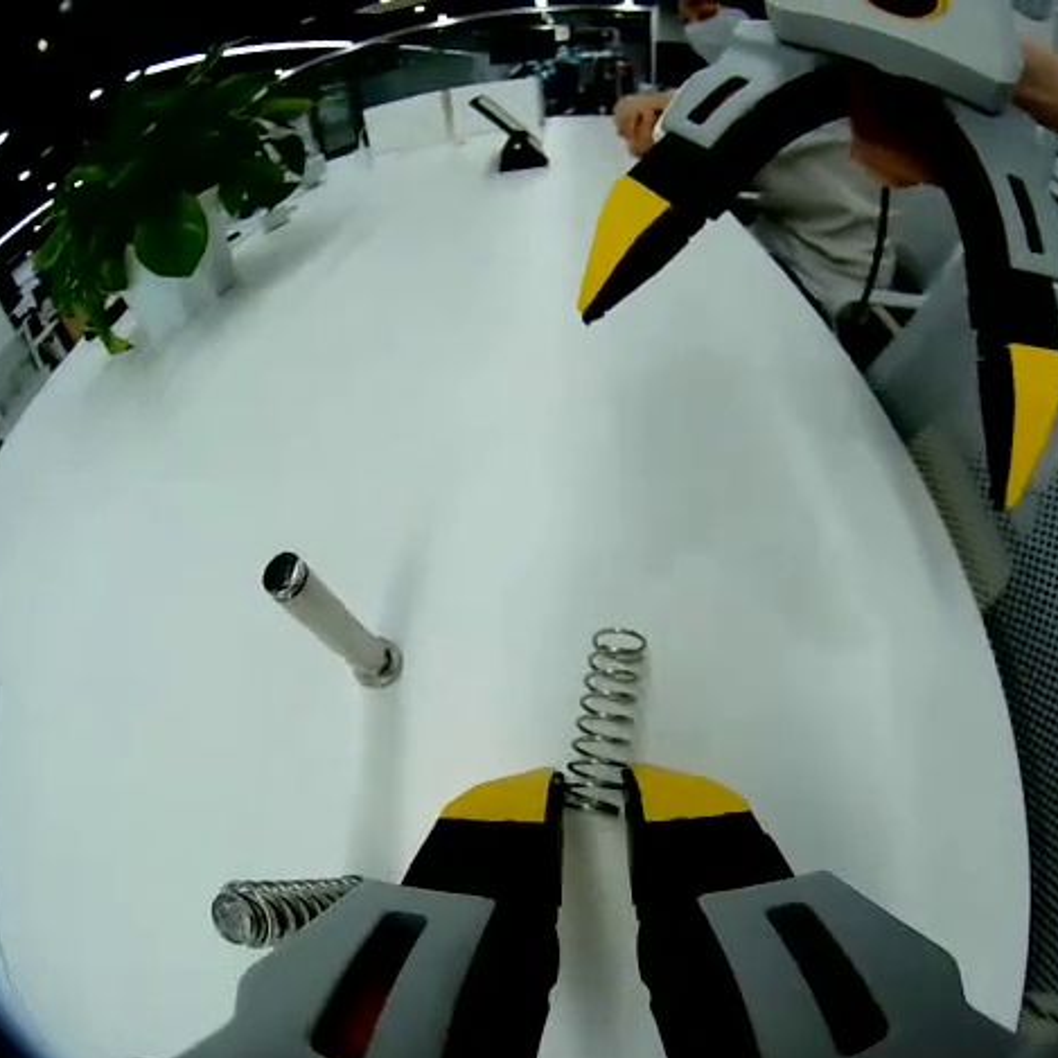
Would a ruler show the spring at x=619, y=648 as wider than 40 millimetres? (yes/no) no
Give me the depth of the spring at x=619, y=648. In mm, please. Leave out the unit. 148
